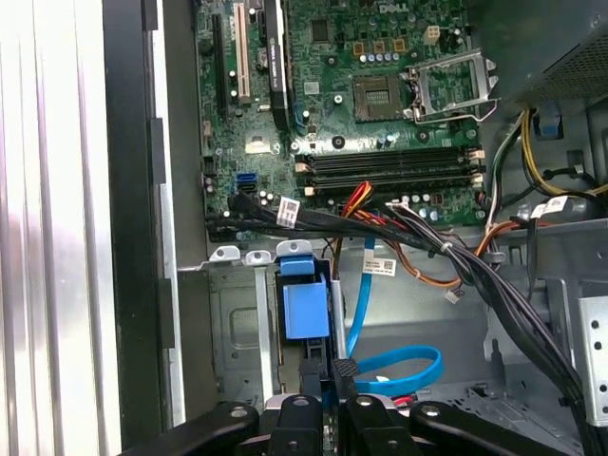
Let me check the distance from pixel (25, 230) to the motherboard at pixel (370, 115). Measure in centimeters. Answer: ~33.3 centimeters
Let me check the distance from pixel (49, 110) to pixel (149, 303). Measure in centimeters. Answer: ~29.1 centimeters
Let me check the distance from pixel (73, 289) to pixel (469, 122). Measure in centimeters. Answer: ~38.7 centimeters
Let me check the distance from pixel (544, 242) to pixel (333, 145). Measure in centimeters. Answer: ~17.7 centimeters
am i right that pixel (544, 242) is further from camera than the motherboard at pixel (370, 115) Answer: no
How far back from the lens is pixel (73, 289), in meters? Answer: ~0.342 meters
